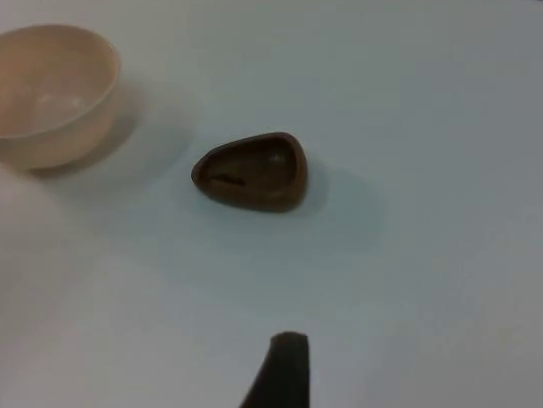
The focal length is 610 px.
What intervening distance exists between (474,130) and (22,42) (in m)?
0.411

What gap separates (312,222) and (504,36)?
315 mm

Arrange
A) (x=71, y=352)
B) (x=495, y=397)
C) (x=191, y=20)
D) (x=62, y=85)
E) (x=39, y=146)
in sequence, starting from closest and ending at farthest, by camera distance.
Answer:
1. (x=495, y=397)
2. (x=71, y=352)
3. (x=39, y=146)
4. (x=62, y=85)
5. (x=191, y=20)

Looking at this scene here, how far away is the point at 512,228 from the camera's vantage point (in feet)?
1.568

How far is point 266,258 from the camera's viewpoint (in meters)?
0.470

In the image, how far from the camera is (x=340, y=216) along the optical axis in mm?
494

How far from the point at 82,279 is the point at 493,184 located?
33.6 cm

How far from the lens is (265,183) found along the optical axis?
50.6 cm

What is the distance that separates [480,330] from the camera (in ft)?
1.386

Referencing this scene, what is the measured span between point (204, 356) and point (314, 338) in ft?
0.250

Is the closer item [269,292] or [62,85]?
[269,292]

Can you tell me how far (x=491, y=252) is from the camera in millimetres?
464

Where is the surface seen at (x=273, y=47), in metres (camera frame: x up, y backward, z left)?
(0.163, -0.644, -0.002)

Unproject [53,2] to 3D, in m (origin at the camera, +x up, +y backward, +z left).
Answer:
(0.229, -0.714, 0.247)

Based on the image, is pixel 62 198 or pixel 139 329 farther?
pixel 62 198

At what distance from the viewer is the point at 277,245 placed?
47.8 cm

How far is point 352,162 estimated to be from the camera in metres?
0.532

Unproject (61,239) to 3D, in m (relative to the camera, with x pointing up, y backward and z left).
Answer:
(-0.028, -0.492, 0.165)

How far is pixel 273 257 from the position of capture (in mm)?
471

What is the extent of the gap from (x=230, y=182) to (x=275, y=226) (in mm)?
55

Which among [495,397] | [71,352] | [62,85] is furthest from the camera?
[62,85]

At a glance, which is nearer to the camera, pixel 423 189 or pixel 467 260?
pixel 467 260

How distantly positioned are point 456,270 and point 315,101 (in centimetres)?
21.8
